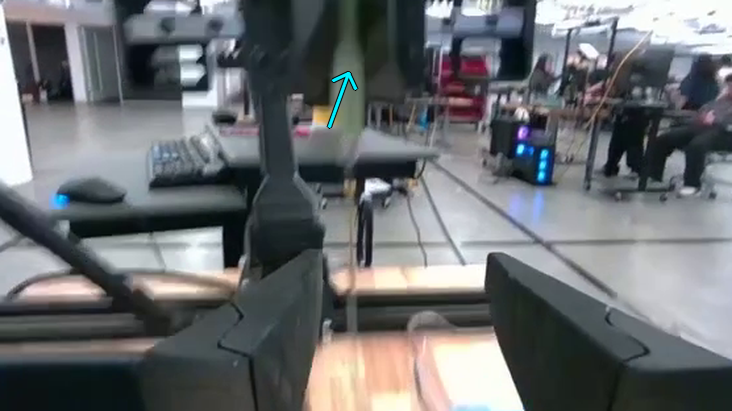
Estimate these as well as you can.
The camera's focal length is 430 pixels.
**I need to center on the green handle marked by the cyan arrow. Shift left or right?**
Left.

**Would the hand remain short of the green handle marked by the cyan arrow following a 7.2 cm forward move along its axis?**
Nope.

